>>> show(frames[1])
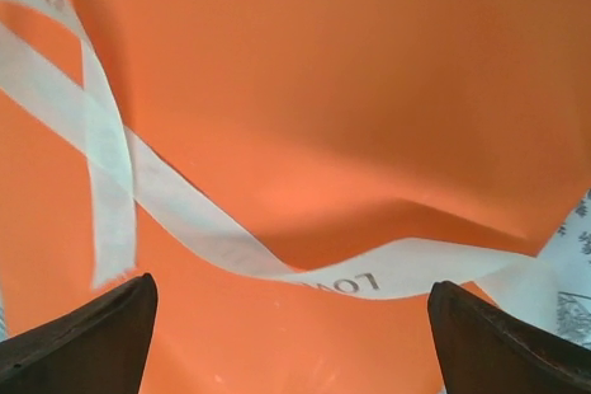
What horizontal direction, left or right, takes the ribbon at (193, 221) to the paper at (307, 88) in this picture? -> Right.
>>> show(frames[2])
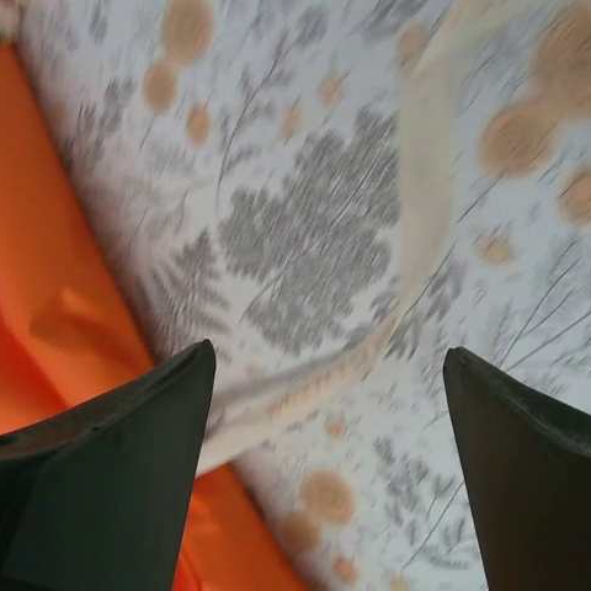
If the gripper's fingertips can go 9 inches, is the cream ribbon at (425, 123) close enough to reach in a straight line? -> Yes.
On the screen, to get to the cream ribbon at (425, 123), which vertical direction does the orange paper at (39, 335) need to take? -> Up.
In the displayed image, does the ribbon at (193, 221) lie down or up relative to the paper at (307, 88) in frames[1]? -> Down.
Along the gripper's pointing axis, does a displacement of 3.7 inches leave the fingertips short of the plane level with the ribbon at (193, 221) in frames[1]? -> No.
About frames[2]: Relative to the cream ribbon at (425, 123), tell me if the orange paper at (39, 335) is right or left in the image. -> Left.
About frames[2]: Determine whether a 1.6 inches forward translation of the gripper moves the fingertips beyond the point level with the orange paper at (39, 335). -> No.
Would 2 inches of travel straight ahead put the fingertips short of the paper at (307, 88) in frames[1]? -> Yes.
